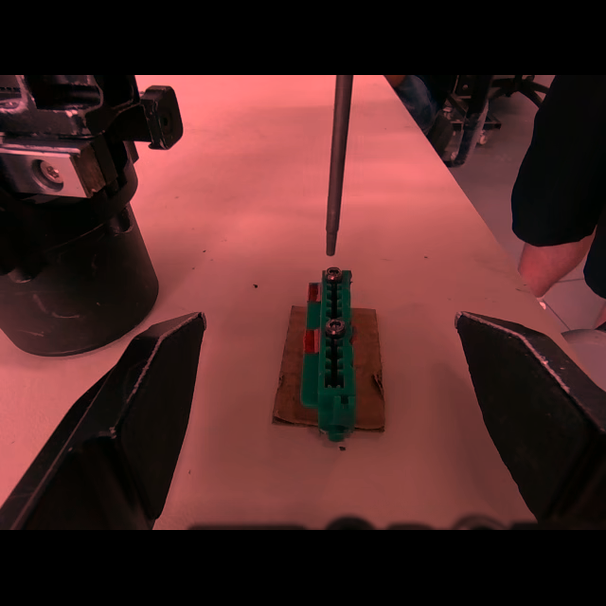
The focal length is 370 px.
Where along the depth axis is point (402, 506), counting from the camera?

7.8 cm

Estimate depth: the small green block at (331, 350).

9.2 cm

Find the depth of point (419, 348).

10.9 cm

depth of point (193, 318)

9.1 cm

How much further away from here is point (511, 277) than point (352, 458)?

4.5 cm

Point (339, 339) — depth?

9.3 cm

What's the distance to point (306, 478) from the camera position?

8.3 cm

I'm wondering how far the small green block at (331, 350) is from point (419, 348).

3.2 cm

